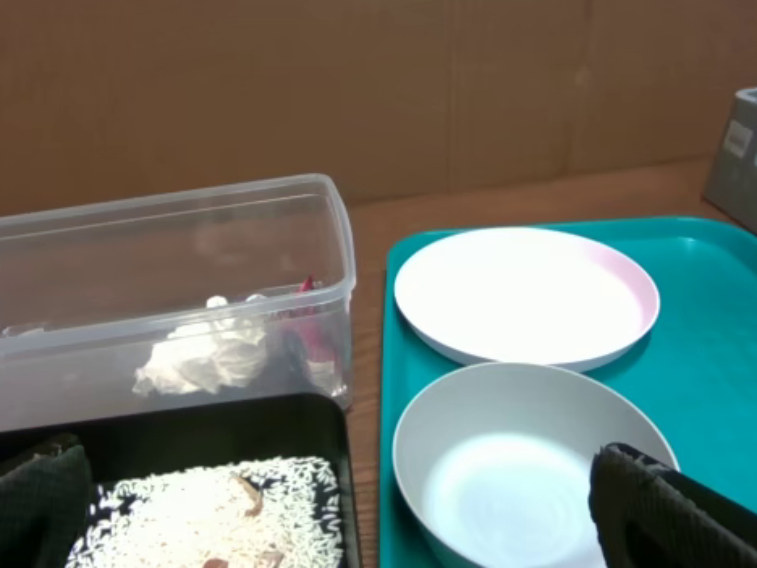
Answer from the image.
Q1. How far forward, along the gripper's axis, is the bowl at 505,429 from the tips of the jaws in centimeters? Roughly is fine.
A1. 15 centimetres.

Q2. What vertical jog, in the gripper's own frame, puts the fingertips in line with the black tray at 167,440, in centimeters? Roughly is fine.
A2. Down 13 centimetres.

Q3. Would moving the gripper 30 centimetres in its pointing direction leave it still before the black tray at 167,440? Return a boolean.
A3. False

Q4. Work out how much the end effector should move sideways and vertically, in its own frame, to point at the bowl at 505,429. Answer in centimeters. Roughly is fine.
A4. Right 9 centimetres and down 13 centimetres.

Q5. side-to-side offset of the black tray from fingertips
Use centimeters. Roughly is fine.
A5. Left 10 centimetres.

